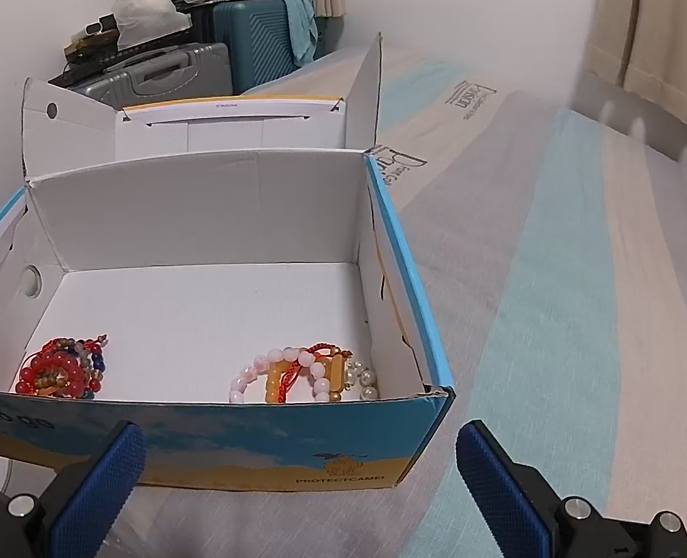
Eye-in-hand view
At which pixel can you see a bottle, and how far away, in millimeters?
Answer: I'd need a view that shows the bottle, and this one doesn't.
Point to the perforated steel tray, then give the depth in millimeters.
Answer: This photo doesn't show any perforated steel tray.
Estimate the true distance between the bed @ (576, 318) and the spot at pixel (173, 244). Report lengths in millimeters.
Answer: about 424 mm
